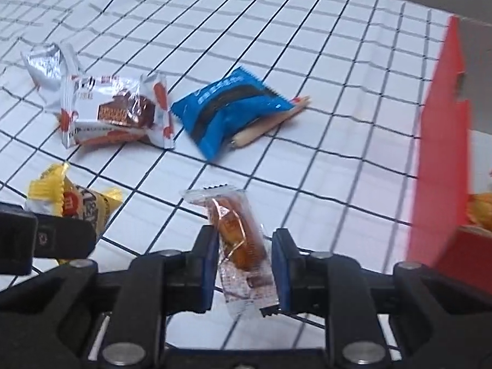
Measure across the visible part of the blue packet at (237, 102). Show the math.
Physical span ~ 7.5 cm
Edge pixels: (188, 134), (265, 85)
Apparent span = sqrt((265 - 188)**2 + (134 - 85)**2) = 91 px
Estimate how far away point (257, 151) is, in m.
0.32
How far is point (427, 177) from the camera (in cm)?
25.2
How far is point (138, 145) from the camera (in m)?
0.32
